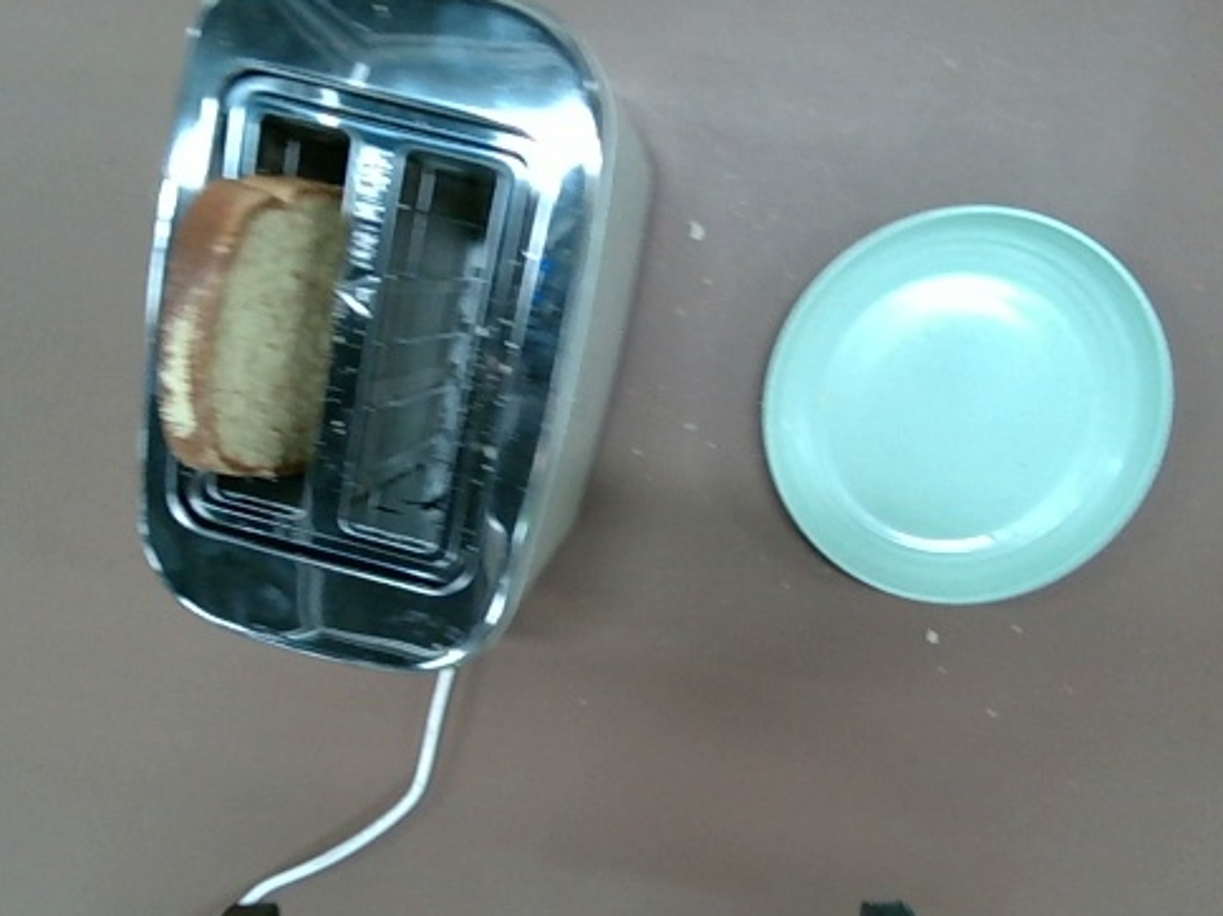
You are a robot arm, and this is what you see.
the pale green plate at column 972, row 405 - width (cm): 20.2
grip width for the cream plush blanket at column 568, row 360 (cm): no cream plush blanket in this image
